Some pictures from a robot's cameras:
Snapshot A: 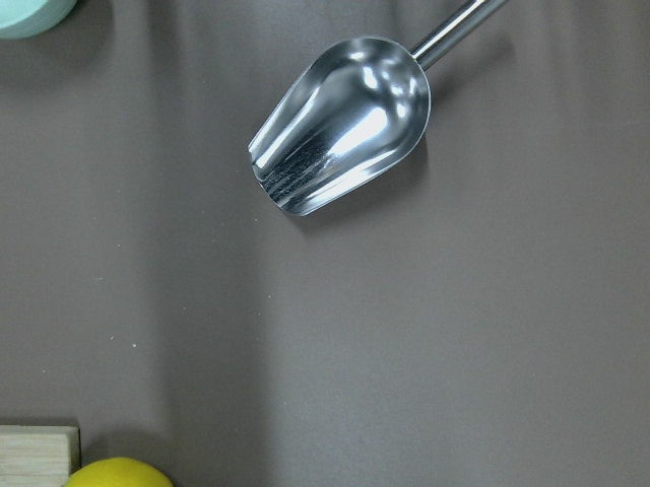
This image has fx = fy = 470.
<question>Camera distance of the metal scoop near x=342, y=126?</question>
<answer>~0.344 m</answer>
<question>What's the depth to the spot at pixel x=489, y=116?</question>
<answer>~0.371 m</answer>
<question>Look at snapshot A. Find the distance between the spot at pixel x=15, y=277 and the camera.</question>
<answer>~0.389 m</answer>
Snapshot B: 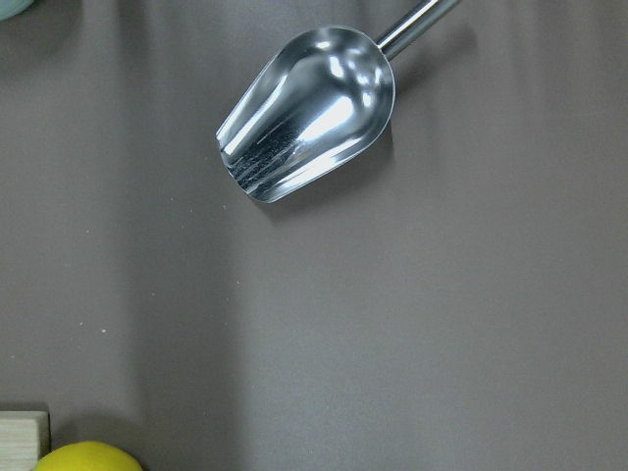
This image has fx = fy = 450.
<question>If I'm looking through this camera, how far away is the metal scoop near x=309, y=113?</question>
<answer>~0.338 m</answer>
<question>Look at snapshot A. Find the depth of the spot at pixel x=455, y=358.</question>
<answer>~0.373 m</answer>
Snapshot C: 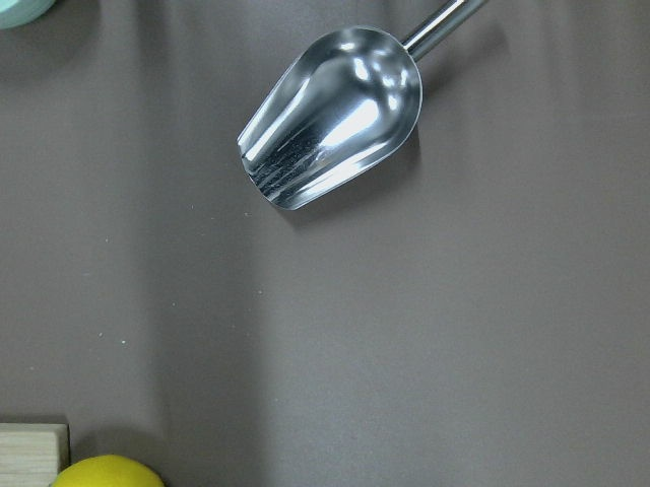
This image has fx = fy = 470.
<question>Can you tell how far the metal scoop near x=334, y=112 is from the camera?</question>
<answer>~0.338 m</answer>
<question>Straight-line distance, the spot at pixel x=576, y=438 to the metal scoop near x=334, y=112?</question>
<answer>~0.313 m</answer>
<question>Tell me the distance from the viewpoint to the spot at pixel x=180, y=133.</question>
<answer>~0.376 m</answer>
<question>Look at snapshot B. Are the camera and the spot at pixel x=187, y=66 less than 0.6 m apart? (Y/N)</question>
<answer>Y</answer>
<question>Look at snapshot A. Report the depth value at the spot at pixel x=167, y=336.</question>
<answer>~0.383 m</answer>
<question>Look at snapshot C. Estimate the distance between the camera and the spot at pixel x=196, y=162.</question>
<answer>~0.376 m</answer>
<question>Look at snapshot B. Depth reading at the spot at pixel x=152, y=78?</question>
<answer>~0.372 m</answer>
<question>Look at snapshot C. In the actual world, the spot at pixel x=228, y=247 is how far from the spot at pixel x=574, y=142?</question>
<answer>~0.282 m</answer>
